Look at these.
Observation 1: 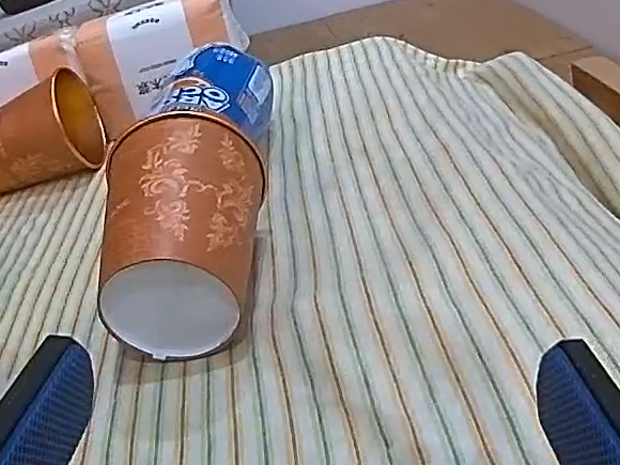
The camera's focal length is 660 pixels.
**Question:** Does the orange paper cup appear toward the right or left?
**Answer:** left

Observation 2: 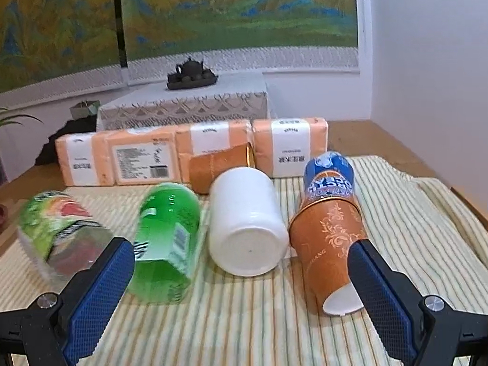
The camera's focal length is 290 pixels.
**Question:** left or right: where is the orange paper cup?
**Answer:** right

